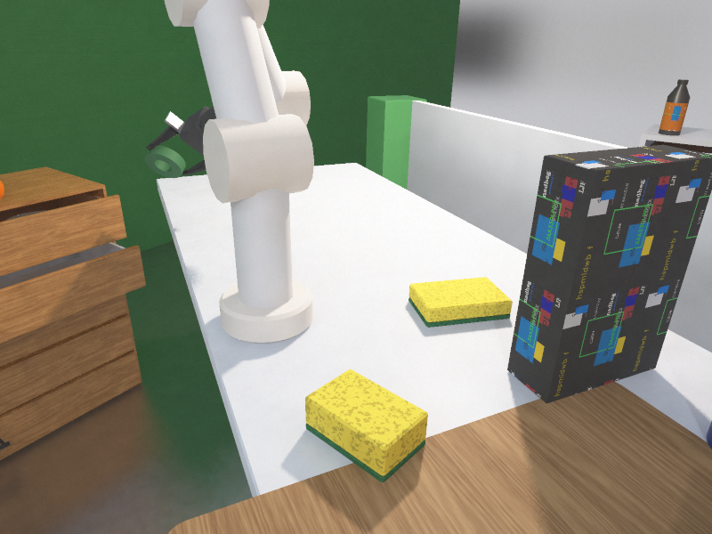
Give the depth of the box @ (605,264) relative to the camera.
A) 439 mm
B) 824 mm
C) 1545 mm
A
Please tell me the depth of the sponge @ (367,424) as seen from the camera.
A) 1555 mm
B) 992 mm
C) 404 mm
D) 633 mm
C
What's the front-to-back distance from the surface at (135,410) to the surface at (101,67), relative to the camera?
A) 144 mm
B) 694 mm
C) 66 mm
D) 316 mm
B
